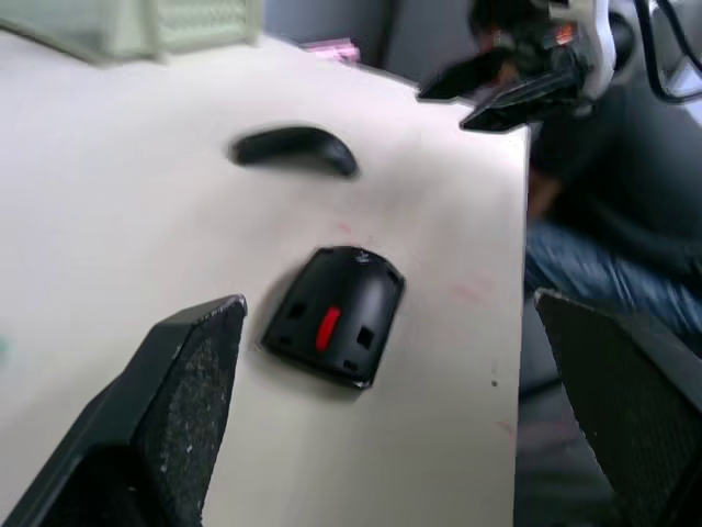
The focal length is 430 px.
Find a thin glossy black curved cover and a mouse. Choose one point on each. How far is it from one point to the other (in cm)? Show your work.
Thin glossy black curved cover: pixel (330, 324), depth: about 19.8 cm
Mouse: pixel (276, 143), depth: about 35.3 cm
Offset in the image plane: about 13.7 cm
Depth offset = 35.3 - 19.8 = 15.5 cm
Straight-line distance = sqrt(offset in the image plane^2 + depth offset^2) = sqrt(13.7^2 + 15.5^2) = 20.7 cm
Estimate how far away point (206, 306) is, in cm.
9.0
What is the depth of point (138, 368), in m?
0.065
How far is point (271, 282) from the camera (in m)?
0.247
